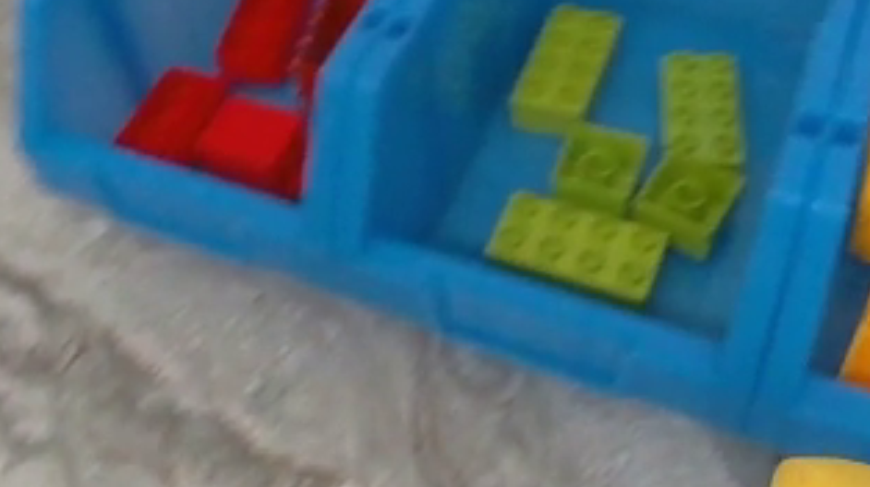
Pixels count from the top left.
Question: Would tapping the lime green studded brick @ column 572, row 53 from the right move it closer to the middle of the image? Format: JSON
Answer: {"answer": "yes"}

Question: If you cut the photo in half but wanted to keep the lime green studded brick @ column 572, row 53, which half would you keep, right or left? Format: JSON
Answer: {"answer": "right"}

